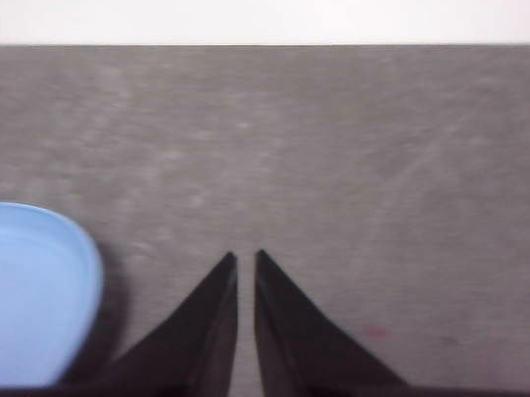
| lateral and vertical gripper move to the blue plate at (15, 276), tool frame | left: 14.9 cm, down: 10.2 cm |
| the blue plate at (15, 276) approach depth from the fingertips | 13.7 cm |
